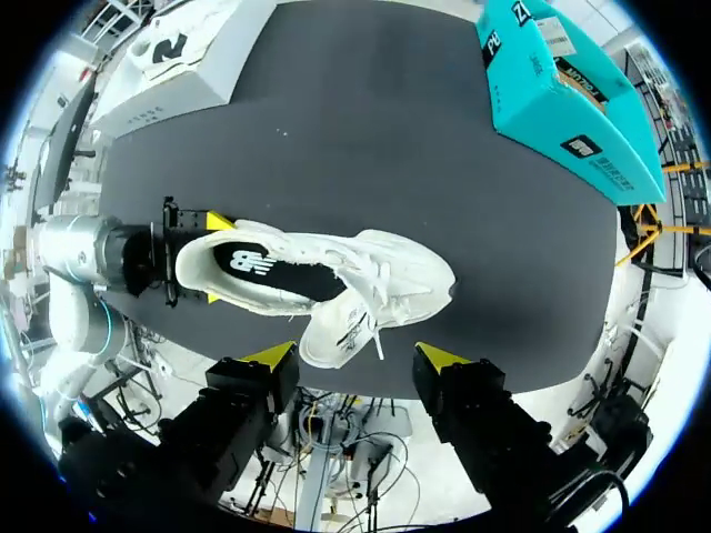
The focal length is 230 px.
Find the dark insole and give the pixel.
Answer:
(279, 272)

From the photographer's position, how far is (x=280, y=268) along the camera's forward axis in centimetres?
24.9

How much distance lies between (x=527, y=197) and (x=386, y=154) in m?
0.218

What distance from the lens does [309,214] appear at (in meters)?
0.280

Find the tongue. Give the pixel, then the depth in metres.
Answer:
[339,334], 0.232 metres

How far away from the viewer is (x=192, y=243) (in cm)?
18.5

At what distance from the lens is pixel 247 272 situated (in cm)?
24.9

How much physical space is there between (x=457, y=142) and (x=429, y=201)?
0.318ft

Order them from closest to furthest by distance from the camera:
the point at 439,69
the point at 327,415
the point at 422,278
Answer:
1. the point at 422,278
2. the point at 439,69
3. the point at 327,415

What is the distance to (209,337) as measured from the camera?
304mm

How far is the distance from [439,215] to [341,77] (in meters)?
0.241

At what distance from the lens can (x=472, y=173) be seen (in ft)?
0.888

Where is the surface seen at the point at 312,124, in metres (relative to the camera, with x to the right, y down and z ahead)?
(-0.058, -0.179, 0.267)

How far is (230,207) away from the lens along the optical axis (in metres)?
0.281

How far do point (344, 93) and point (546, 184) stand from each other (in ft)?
1.095

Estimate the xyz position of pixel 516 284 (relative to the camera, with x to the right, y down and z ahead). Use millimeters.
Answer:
(231, 34, 285)

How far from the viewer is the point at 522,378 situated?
11.95 inches

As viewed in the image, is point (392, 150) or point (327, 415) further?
point (327, 415)

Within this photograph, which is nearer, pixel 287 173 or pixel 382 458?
pixel 287 173

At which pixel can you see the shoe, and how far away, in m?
[400, 272], 0.220 m
